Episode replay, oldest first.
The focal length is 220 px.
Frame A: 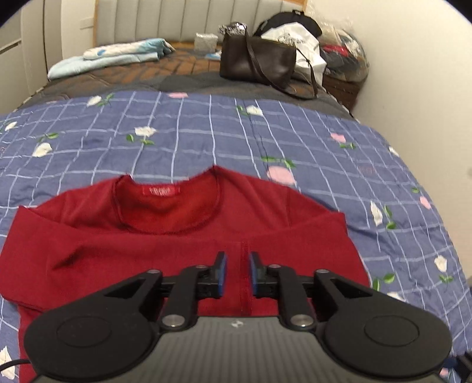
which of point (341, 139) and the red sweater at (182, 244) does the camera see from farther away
Point (341, 139) is the farther one.

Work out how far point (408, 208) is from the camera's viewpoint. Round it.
I'd estimate 39 centimetres.

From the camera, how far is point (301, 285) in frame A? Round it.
Approximately 8 centimetres.

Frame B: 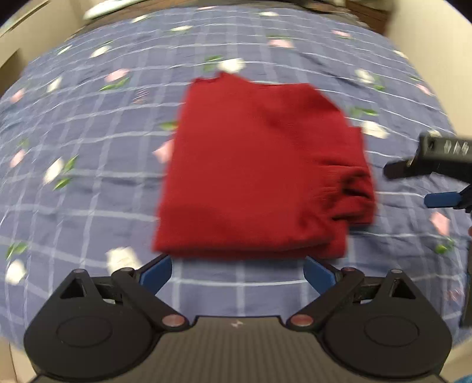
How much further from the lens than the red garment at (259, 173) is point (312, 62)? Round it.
by 12 centimetres

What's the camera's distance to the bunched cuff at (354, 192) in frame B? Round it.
Around 23 centimetres.

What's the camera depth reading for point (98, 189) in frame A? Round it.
Approximately 27 centimetres.

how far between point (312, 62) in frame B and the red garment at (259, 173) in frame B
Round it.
roughly 33 centimetres

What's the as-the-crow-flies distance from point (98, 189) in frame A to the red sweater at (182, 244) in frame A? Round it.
It's about 16 centimetres.

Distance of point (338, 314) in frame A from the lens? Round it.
Maybe 6 centimetres.

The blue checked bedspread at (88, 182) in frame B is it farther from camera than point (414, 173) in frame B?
yes

